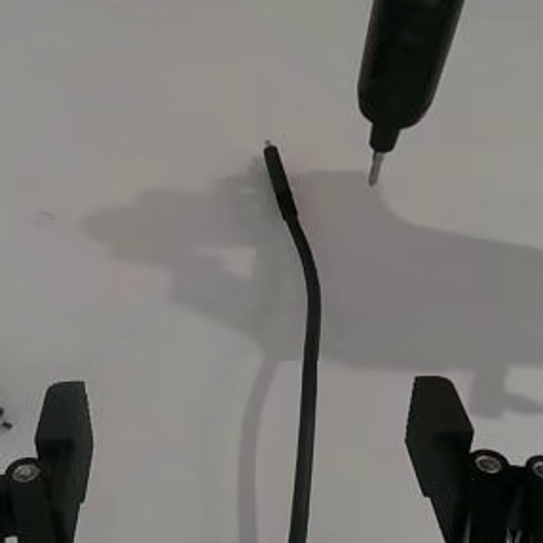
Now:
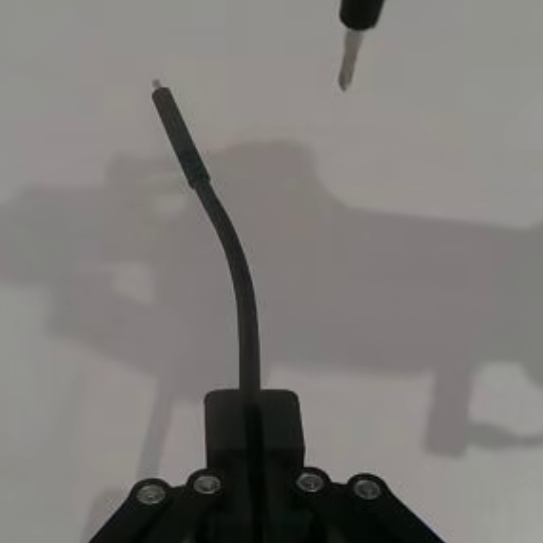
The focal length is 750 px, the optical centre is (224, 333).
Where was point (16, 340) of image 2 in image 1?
[87, 317]
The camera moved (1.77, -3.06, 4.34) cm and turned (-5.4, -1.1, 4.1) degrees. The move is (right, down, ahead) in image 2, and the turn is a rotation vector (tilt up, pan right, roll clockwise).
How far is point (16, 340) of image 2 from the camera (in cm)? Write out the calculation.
Same point in image 1: (87, 317)
Lens distortion: small
Without the rotation = (87, 317) rotated by (5.4, 1.1, -4.1) degrees = (98, 256)
Shift in y = 256 - 340 = -84 px
Pixels from centre = 256 - 333 = -77 px
Depth = (focal length · move down - pixels from centre · move ahead) / shift = (750 · (-3.06) - (-77) · 4.34) / (-84) = (-2295 - (-334.18)) / (-84) = -1960.82 / (-84) = 23.3 cm
